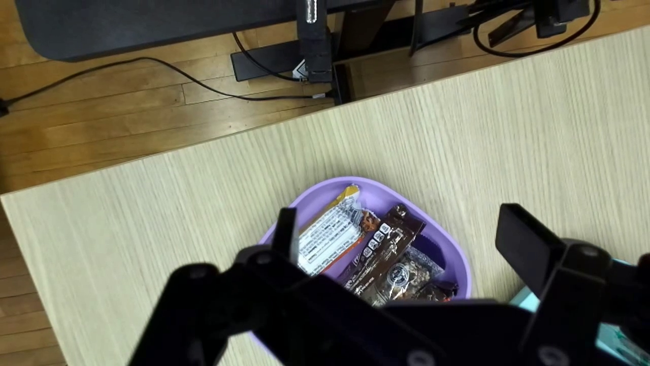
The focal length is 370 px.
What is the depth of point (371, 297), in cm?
33.4
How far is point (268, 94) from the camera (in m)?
1.043
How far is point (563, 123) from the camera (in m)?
0.335
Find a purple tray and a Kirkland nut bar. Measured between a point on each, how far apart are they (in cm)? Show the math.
Purple tray: at (378, 197), depth ~ 33.7 cm
Kirkland nut bar: at (344, 221), depth ~ 31.4 cm
Difference in the image plane ~ 3.7 cm
Depth difference = 33.7 - 31.4 = 2.3 cm
Distance = sqrt(difference in the image plane**2 + depth difference**2) = sqrt(3.7**2 + 2.3**2) = 4.4 cm
